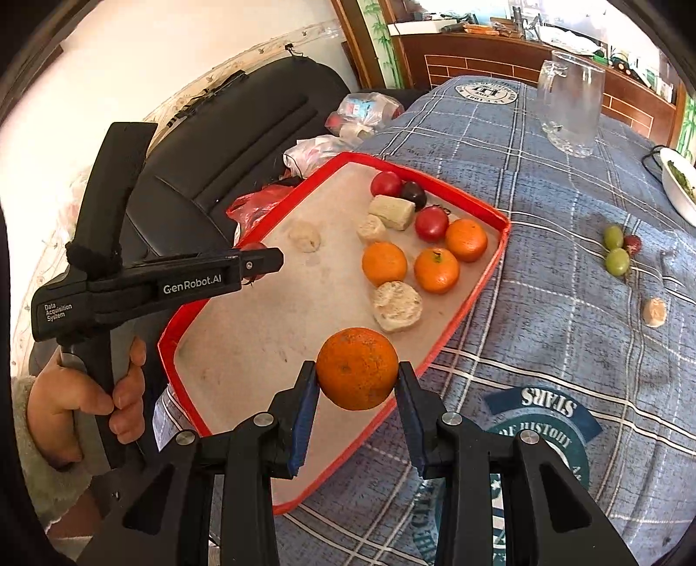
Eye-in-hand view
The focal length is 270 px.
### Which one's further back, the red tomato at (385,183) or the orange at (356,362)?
The red tomato

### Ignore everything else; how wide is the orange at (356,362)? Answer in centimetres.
~3.4 cm

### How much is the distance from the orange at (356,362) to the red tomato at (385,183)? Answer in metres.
~0.194 m

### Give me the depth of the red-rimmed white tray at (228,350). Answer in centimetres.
~22.5 cm

